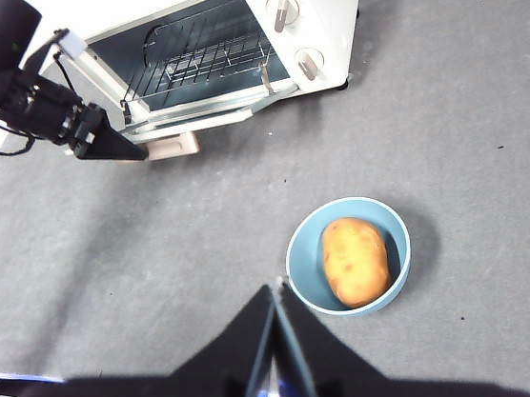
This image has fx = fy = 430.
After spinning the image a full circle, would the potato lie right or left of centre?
Right
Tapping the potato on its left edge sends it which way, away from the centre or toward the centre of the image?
Away from the centre
